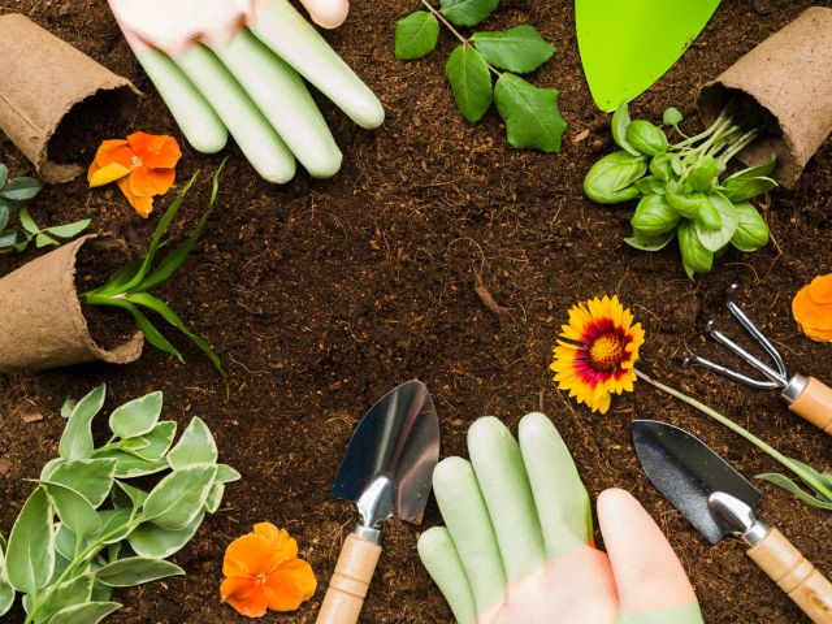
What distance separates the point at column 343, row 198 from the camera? It's roughly 73.6 centimetres from the lens.
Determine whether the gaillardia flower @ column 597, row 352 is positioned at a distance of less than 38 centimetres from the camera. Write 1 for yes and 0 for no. 0
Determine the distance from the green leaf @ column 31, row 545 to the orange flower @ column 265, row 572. The distance is about 12.2 centimetres.
